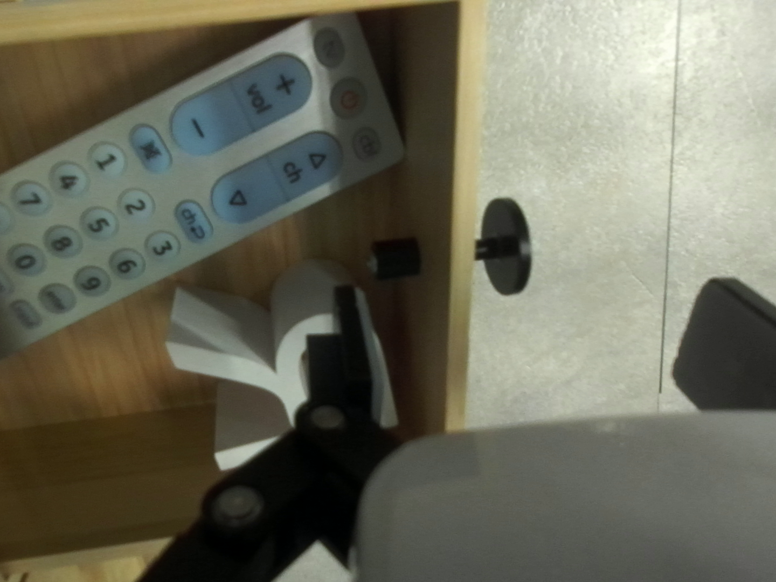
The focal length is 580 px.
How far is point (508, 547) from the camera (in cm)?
6.6
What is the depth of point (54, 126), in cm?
17.8
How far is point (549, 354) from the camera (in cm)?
34.0
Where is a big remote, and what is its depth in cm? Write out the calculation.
Position in the image: (271, 130)
Endpoints: (107, 120), (180, 269)
Span in pixels = sqrt((180 - 107)^2 + (269 - 120)^2) = 166 px
Physical span: about 4.8 cm
Distance from the camera = focal length * physical span / span in pixels = 580 * 4.8 / 166 = 16.8 cm
